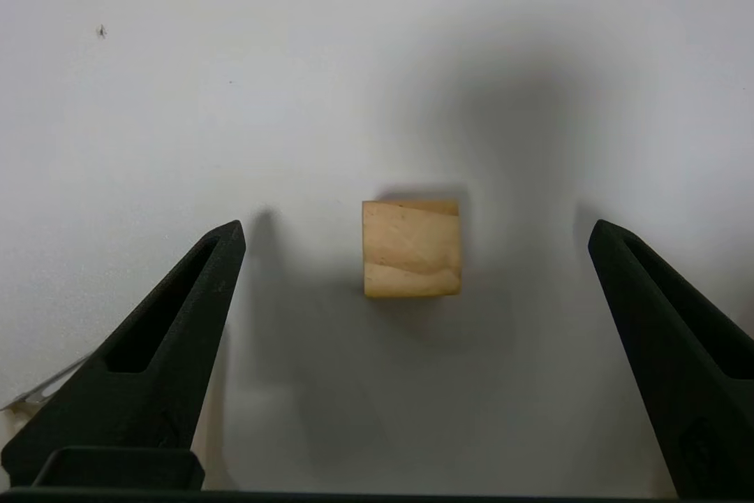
* **the cube real width:** 28 mm
